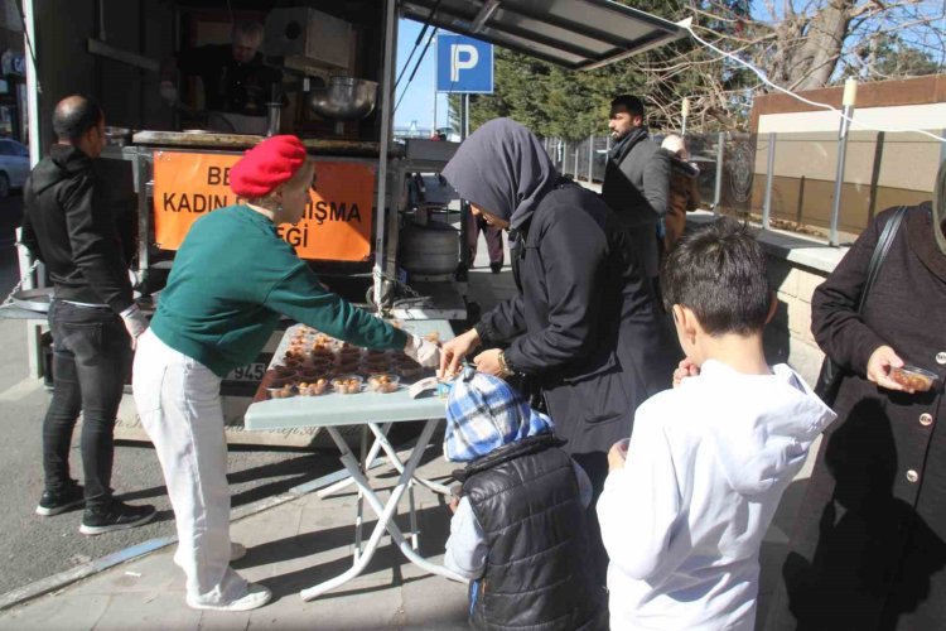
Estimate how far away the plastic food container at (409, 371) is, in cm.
293.5
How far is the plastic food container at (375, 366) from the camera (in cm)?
300.8
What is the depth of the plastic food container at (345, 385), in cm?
271.5
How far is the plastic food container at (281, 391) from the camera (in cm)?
265.8
